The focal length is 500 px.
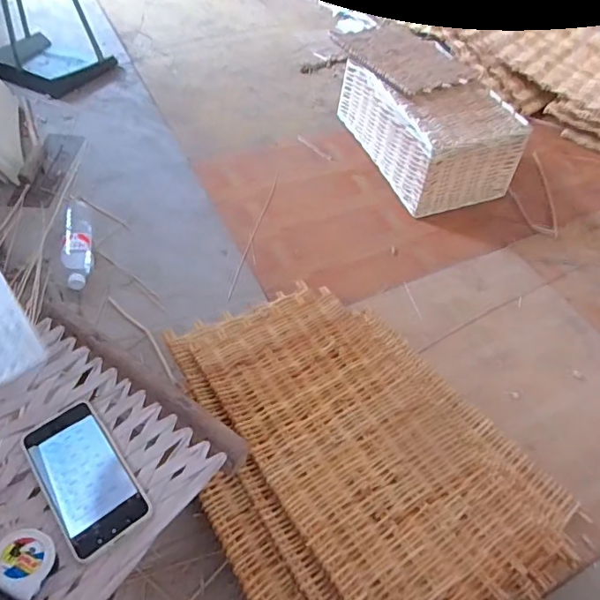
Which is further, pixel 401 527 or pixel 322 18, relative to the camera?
pixel 322 18

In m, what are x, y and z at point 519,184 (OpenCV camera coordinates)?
(0.541, -0.284, 1.226)

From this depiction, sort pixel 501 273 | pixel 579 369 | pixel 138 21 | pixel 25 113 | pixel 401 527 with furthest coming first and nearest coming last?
pixel 138 21
pixel 25 113
pixel 501 273
pixel 579 369
pixel 401 527

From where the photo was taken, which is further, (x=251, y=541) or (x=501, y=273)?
(x=501, y=273)

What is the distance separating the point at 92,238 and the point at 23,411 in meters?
0.567

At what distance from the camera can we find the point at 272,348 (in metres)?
0.841

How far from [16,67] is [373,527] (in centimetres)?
145.2

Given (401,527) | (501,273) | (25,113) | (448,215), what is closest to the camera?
(401,527)

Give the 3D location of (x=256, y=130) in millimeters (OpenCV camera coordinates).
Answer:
(-117, -456, 1335)

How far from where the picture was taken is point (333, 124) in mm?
1367

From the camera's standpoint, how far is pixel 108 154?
1260 mm

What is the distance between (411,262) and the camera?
1.103 m

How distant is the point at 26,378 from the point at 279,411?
0.358 m

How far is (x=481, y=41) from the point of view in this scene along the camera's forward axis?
1426 mm

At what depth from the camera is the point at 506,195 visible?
4.008 feet

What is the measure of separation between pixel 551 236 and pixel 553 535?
2.252 ft

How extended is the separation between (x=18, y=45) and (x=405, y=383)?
4.718ft

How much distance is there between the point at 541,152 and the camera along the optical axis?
1296mm

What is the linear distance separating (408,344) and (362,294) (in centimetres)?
14.5

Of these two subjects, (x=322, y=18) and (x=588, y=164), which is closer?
(x=588, y=164)

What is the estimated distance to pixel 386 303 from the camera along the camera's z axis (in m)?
1.017

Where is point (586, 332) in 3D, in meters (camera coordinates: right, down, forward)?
(0.563, 0.063, 0.978)

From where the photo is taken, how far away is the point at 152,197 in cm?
115.6
